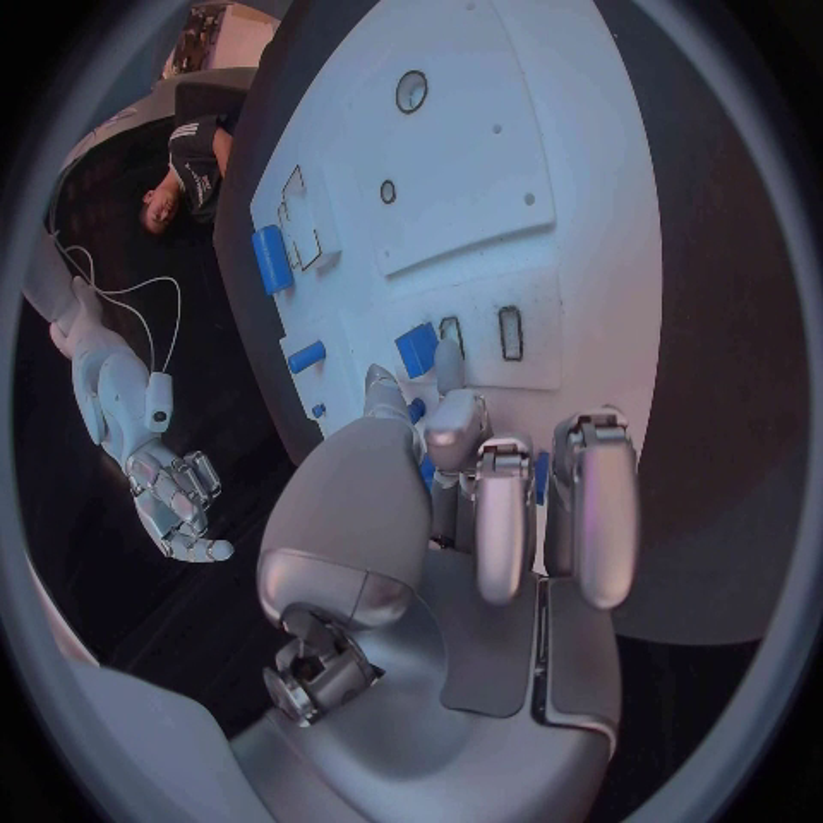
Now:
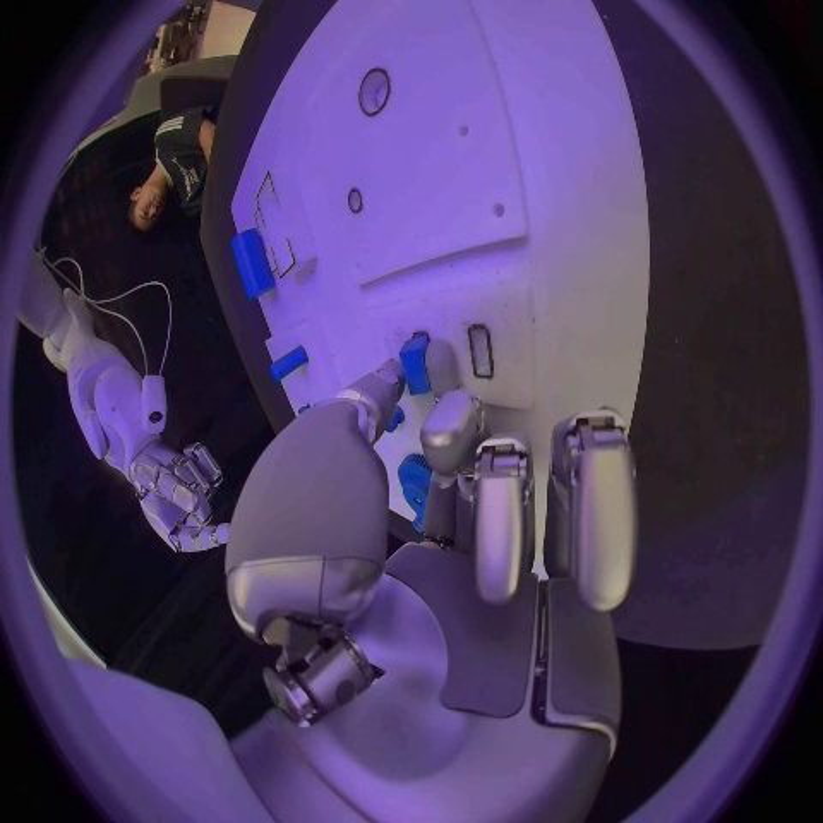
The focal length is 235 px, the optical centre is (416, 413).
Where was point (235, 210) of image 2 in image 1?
[254, 209]
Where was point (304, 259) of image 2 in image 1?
[329, 251]
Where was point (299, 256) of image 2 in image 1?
[325, 247]
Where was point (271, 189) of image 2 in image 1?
[300, 182]
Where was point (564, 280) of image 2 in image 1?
[588, 264]
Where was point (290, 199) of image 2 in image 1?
[318, 193]
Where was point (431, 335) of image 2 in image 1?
[460, 320]
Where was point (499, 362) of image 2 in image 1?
[529, 343]
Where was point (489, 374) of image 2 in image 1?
[518, 356]
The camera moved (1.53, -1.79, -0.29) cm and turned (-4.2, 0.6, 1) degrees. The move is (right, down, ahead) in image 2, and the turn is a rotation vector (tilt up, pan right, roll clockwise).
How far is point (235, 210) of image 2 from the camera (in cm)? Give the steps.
Match in image 1: (254, 209)
Lens distortion: too large to triangulate
Depth by eye ≈ 21.0 cm
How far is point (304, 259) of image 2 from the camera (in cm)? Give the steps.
Match in image 1: (329, 251)
Lens distortion: too large to triangulate
Depth by eye ≈ 15.8 cm
